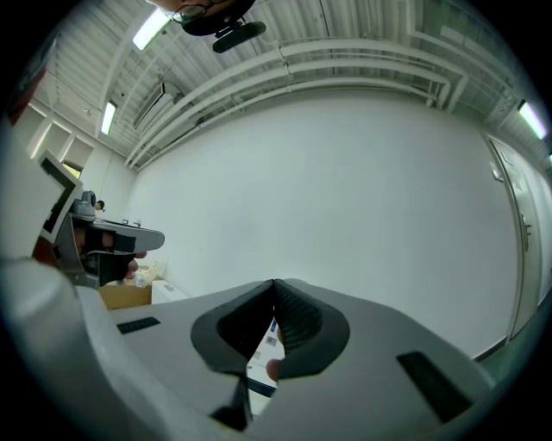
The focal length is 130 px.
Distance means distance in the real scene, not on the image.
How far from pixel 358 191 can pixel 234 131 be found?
1.298m

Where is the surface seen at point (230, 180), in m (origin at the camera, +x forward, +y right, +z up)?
(0.961, -0.350, 0.291)

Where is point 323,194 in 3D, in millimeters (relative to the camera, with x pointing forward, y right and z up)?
(673, 254, 127)

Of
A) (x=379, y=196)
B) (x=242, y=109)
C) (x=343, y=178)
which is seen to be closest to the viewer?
(x=379, y=196)

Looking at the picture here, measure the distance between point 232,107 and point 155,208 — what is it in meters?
1.615

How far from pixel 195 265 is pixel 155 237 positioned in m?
0.877

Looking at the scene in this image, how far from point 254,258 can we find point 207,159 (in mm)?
1133

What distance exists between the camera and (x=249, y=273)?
0.685 metres

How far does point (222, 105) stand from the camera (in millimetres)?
1186

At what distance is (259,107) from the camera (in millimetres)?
1194

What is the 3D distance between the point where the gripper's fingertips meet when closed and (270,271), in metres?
0.587

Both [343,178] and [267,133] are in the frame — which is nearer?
[343,178]

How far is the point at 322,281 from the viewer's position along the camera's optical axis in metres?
0.546

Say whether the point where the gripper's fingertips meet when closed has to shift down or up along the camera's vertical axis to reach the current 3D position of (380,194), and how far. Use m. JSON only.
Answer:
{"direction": "up", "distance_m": 0.175}

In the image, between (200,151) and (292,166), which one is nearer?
(292,166)

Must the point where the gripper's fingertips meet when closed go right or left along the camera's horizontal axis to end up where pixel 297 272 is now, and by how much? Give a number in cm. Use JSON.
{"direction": "right", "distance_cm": 11.4}

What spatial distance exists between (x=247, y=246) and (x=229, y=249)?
0.135 m

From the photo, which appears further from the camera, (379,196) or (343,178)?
(343,178)

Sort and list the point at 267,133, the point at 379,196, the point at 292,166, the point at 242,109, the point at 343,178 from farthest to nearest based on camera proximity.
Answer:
the point at 242,109, the point at 267,133, the point at 292,166, the point at 343,178, the point at 379,196

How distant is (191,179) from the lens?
1.192m

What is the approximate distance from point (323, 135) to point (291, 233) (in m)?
0.711

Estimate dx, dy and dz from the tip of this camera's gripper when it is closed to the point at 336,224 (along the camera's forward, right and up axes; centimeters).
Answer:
(49.5, 30.5, 2.1)

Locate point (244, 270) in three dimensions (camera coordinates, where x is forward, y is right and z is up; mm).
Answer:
(701, -178, -304)

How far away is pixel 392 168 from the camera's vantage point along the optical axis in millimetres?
568

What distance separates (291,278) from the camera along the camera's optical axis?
597 millimetres

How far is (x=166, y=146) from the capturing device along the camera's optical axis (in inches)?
70.85

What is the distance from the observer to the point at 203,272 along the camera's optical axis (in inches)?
31.76
